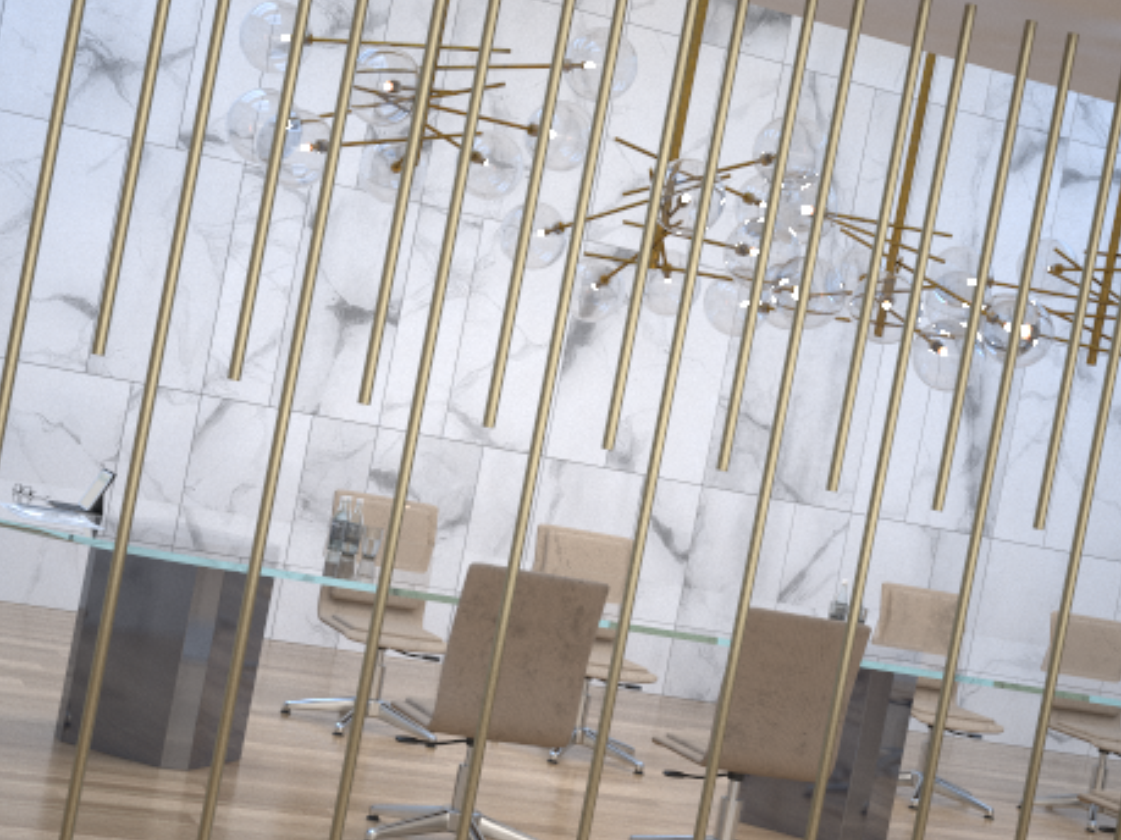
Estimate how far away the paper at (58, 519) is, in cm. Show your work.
Edges: (8, 513), (97, 525)
Physical size: about 30.6 cm
Size in the image = sqrt((97 - 8)^2 + (525 - 513)^2) = 90 px
Focal length: about 2170 px
Depth = focal length * physical size / size in the image = 2170 * 30.6 / 90 = 737.8 cm
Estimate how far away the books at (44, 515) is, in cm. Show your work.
Edges: (9, 511), (88, 515)
Physical size: about 27.2 cm
Size in the image = sqrt((88 - 9)^2 + (515 - 511)^2) = 79 px
Depth = focal length * physical size / size in the image = 2170 * 27.2 / 79 = 747.1 cm
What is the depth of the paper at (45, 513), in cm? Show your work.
Edges: (8, 509), (90, 516)
Physical size: about 28.9 cm
Size in the image = sqrt((90 - 8)^2 + (516 - 509)^2) = 82 px
Depth = focal length * physical size / size in the image = 2170 * 28.9 / 82 = 764.8 cm
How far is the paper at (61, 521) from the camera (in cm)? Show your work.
Edges: (11, 513), (100, 523)
Physical size: about 30.7 cm
Size in the image = sqrt((100 - 11)^2 + (523 - 513)^2) = 90 px
Depth = focal length * physical size / size in the image = 2170 * 30.7 / 90 = 740.2 cm
